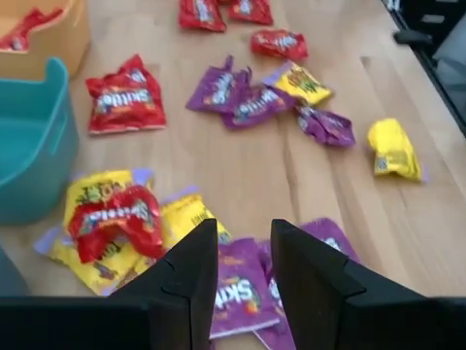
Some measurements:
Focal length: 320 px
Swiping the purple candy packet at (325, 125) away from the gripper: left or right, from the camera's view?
right
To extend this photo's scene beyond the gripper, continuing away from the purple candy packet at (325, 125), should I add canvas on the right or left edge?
left
